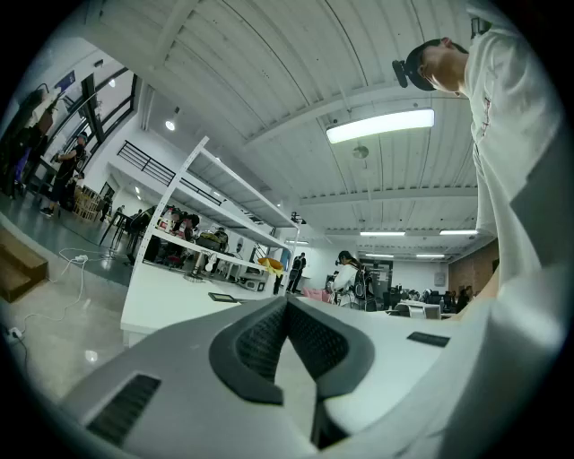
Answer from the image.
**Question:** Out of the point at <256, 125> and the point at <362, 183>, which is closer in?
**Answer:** The point at <256, 125>.

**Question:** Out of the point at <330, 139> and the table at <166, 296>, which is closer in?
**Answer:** The table at <166, 296>.

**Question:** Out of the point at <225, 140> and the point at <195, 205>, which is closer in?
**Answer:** The point at <195, 205>.

